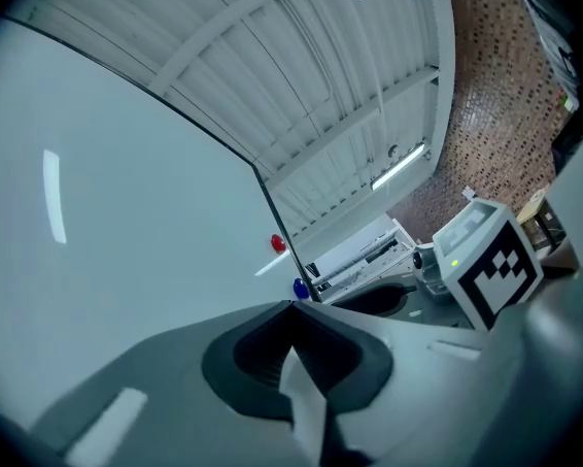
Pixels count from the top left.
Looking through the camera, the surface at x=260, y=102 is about 1.1m away.
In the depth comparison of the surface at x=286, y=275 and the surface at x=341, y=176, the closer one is the surface at x=286, y=275.
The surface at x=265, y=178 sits 1.9m from the camera.
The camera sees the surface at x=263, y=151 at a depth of 1.5m.
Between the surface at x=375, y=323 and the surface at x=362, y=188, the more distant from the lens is the surface at x=362, y=188.
